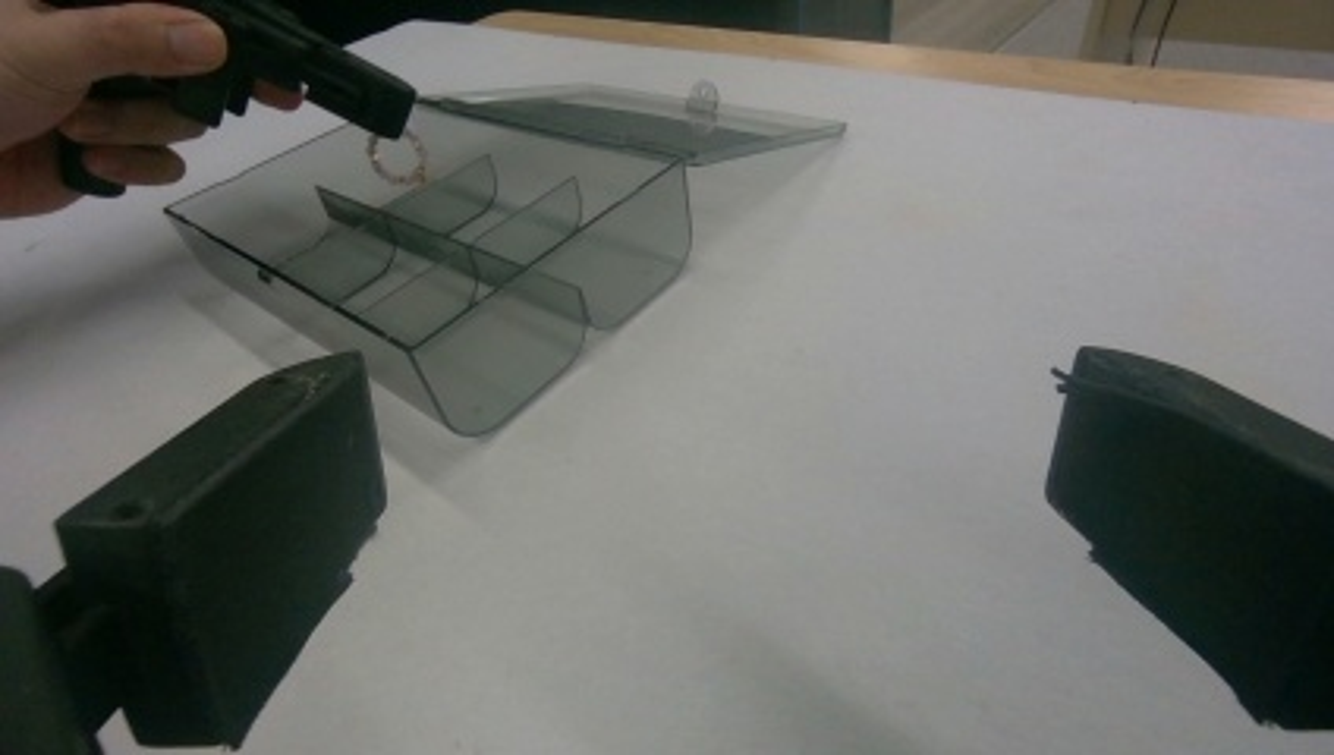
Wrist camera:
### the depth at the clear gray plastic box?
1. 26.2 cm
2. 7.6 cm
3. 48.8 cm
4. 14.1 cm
1

